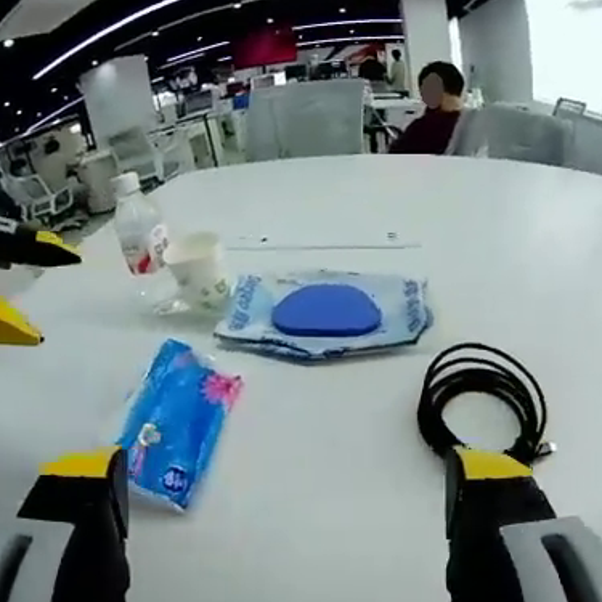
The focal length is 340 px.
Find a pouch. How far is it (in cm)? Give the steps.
Position in the image: (326, 312)
Endpoints: (225, 315), (431, 315)
Size in the image = 431 - 225 = 206 px
True size: about 21.4 cm
Depth = focal length * true size / size in the image = 340 * 21.4 / 206 = 35.3 cm
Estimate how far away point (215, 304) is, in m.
0.393
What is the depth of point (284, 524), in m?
0.199
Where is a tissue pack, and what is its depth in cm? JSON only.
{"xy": [174, 419], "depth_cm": 25.8}
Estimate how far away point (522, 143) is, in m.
1.102
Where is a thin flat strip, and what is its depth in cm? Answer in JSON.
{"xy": [325, 243], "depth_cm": 51.7}
